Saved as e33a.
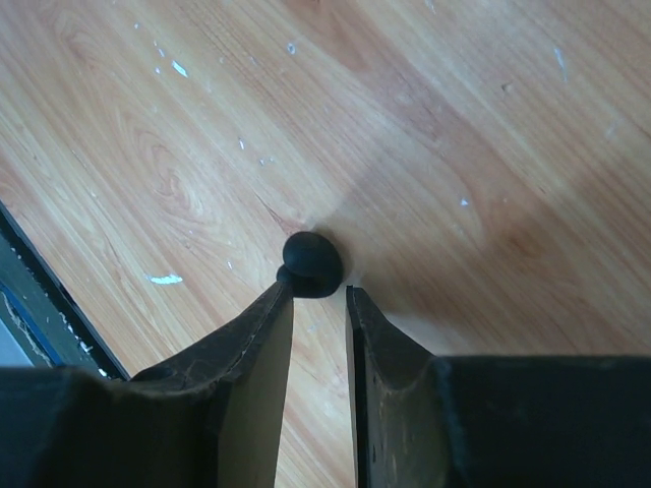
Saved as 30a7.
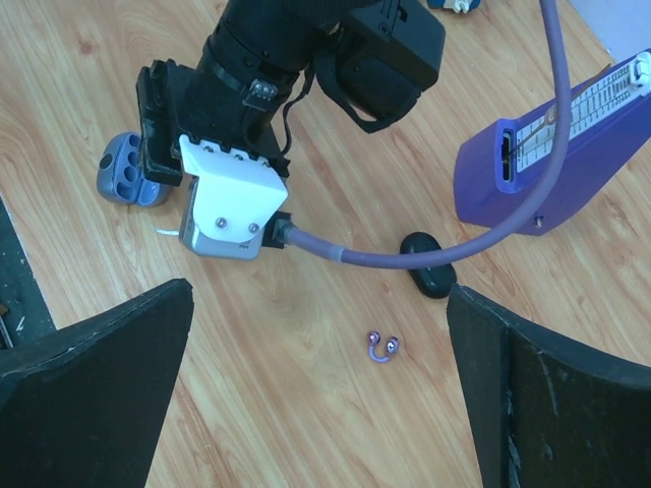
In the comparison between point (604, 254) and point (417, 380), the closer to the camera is point (417, 380).
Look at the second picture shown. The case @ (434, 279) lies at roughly 0.395 m from the camera.
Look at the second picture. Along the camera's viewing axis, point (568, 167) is 0.351 m out.
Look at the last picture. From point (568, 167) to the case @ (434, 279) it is 0.145 m.
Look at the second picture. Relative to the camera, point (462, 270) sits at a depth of 0.429 m.
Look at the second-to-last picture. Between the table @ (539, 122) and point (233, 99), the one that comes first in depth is the table @ (539, 122).
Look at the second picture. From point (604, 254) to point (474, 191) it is 0.177 m.
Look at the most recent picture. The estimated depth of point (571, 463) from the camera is 0.071 m.
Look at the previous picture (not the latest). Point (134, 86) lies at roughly 0.182 m from the camera.
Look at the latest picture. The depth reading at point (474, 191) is 0.420 m.
